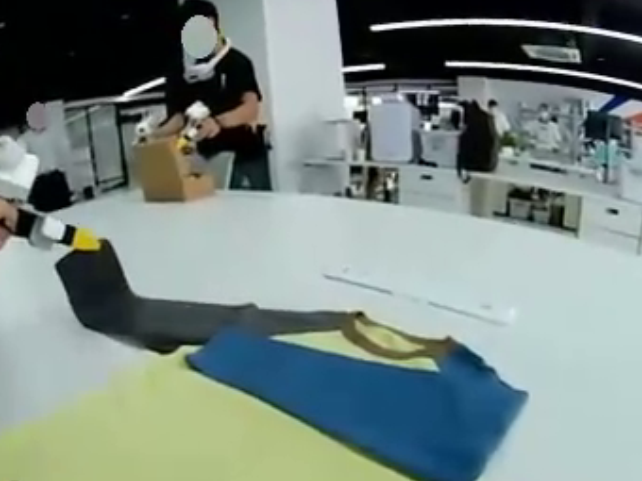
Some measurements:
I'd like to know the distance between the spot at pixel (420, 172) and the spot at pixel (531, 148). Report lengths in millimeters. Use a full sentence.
The straight-line distance between the spot at pixel (420, 172) and the spot at pixel (531, 148) is 3618 mm.

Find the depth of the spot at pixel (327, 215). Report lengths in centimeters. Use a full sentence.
From the viewpoint of this photo, the spot at pixel (327, 215) is 105.4 cm away.

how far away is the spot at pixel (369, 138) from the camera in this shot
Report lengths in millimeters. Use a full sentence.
The z-distance from the camera to the spot at pixel (369, 138) is 2602 mm.

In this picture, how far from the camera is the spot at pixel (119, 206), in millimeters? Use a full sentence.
The distance between the lens and the spot at pixel (119, 206) is 1427 mm.

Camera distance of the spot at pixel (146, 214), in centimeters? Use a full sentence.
Along the camera's viewing axis, the spot at pixel (146, 214) is 123.1 cm out.

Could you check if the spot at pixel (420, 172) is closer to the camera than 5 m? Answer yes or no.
Yes

